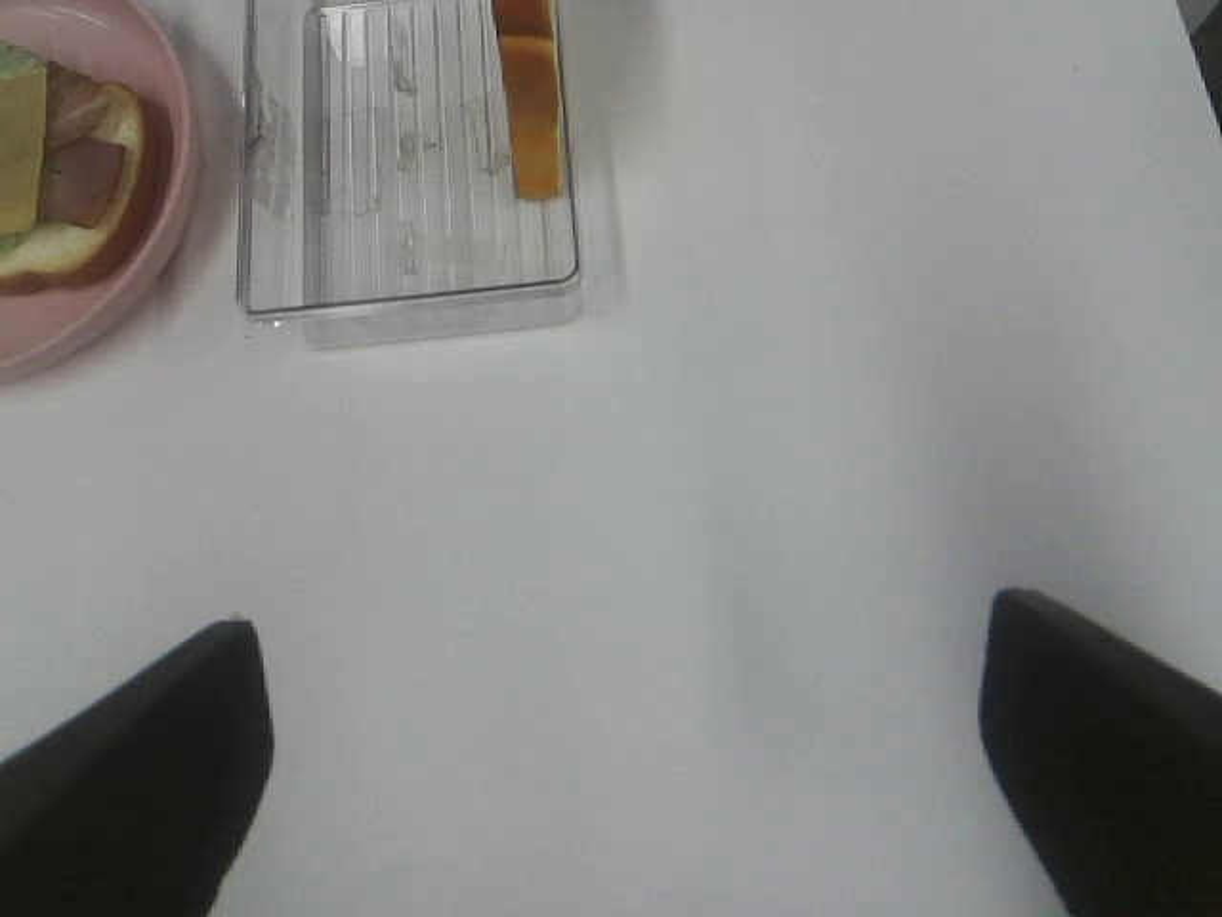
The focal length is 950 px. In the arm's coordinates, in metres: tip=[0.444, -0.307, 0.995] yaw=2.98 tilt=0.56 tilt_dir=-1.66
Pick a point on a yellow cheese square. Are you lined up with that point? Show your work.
Yellow cheese square: at (23, 94)
Where the gripper would land: (624, 631)
Offset right in the image: about -0.256 m
Offset up in the image: about 0.225 m
Image right, in the arm's axes = (cos(yaw), sin(yaw)) = (cos(2.98), sin(2.98)) = (-0.987, 0.161)
Image up, in the arm's axes = (-sin(yaw), cos(yaw)) = (-0.161, -0.987)
Move = offset right * image right + offset up * image up = -0.256 * (-0.987, 0.161) + 0.225 * (-0.161, -0.987) = (0.216, -0.263) m
Goal = tip + move = (0.444, -0.307) + (0.216, -0.263) = (0.660, -0.570) m
Length of the move = sqrt(0.216^2 + (-0.263)^2) = 0.340 m
Lined up (within 0.02 m)? 0.340 >= 0.02, so no
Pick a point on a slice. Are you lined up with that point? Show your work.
Slice: at (527, 56)
Where the gripper would land: (624, 631)
Offset right in the image: about -0.032 m
Offset up in the image: about 0.197 m
Image right, in the arm's axes = (cos(yaw), sin(yaw)) = (cos(2.98), sin(2.98)) = (-0.987, 0.161)
Image up, in the arm's axes = (-sin(yaw), cos(yaw)) = (-0.161, -0.987)
Move = offset right * image right + offset up * image up = -0.032 * (-0.987, 0.161) + 0.197 * (-0.161, -0.987) = (0.000, -0.200) m
Goal = tip + move = (0.444, -0.307) + (0.000, -0.200) = (0.444, -0.507) m
Length of the move = sqrt(0.000^2 + (-0.200)^2) = 0.200 m
Lined up (within 0.02 m)? 0.200 >= 0.02, so no
